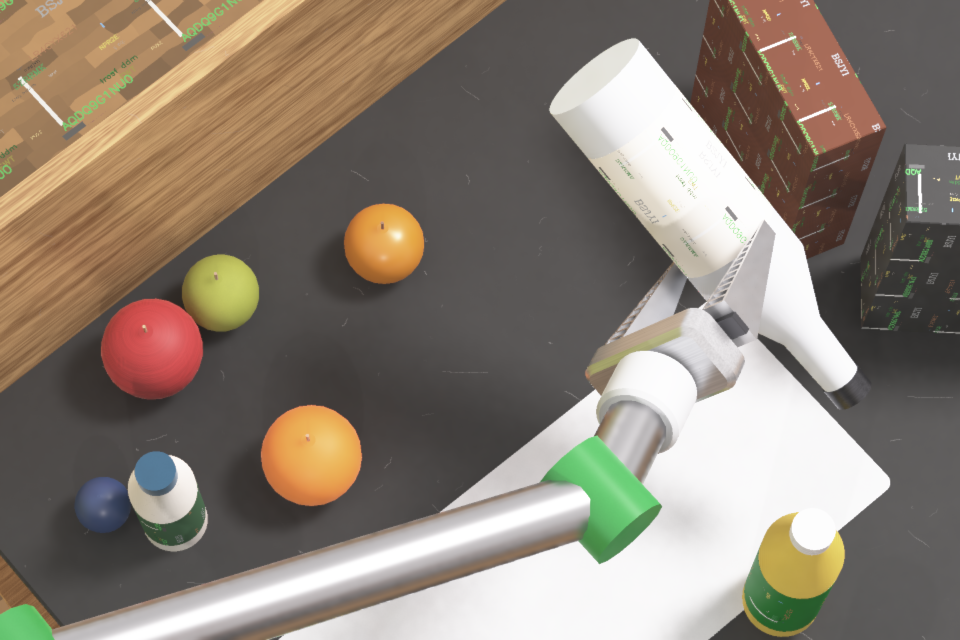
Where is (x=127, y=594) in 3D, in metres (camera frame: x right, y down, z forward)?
(-0.269, 0.209, 1.708)

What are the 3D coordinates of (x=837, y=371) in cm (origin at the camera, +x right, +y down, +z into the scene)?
(25.0, 3.6, 156.4)

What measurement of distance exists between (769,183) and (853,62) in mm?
198

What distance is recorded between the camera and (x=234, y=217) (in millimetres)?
1830

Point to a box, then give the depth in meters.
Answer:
(789, 112), 1.639 meters

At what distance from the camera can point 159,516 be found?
1.643 metres

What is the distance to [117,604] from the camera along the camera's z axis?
1.705 metres

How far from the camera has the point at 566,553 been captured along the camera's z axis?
171.9 centimetres

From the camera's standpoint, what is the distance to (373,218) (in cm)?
176.7

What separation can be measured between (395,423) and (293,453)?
4.41 inches

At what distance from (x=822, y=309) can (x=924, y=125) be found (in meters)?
0.192

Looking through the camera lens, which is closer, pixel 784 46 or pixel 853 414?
pixel 784 46

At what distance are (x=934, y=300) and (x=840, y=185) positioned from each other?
122 millimetres

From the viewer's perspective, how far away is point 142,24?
288.9 cm

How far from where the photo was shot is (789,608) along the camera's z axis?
5.321ft

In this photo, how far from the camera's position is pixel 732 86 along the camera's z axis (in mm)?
1743

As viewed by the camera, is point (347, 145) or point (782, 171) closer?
point (782, 171)
